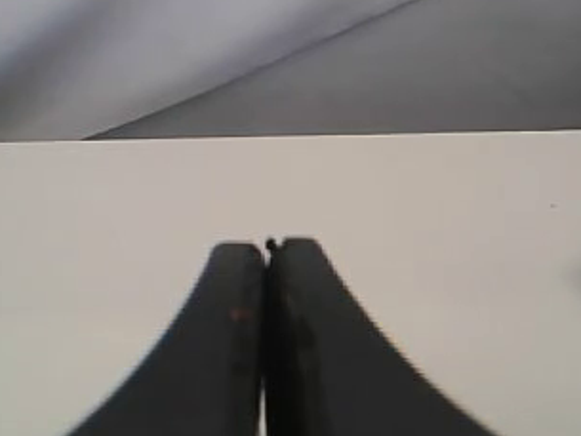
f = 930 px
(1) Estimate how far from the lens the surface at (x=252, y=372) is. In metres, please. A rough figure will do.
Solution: Somewhere near 0.09 metres.
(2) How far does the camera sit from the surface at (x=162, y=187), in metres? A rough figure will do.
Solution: Around 0.64 metres.
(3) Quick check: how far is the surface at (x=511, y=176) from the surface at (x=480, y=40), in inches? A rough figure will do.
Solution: Close to 15 inches.
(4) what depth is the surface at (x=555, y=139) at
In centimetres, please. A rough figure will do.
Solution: Roughly 74 centimetres.
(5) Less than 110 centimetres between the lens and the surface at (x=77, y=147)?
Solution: yes
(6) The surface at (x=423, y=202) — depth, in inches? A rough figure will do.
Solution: 25 inches or so.
